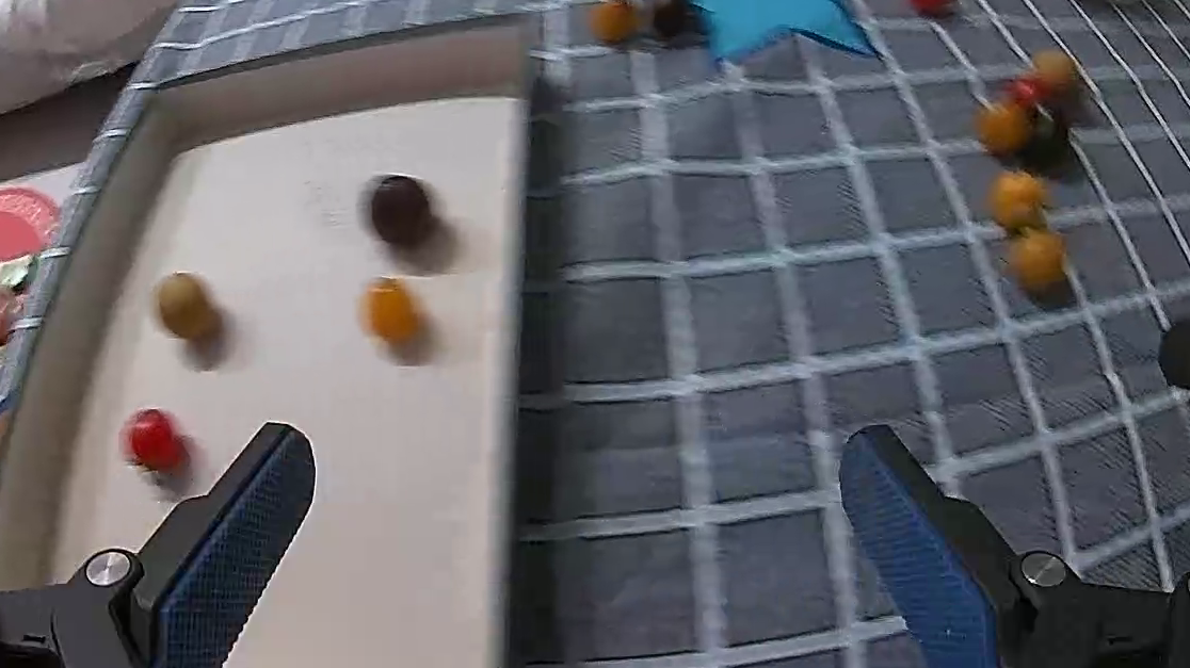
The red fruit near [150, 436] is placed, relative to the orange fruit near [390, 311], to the left in this shot.
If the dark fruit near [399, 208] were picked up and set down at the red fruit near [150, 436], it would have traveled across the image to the left.
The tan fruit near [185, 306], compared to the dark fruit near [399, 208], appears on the left side in the image.
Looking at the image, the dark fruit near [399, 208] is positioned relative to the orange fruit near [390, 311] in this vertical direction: up.
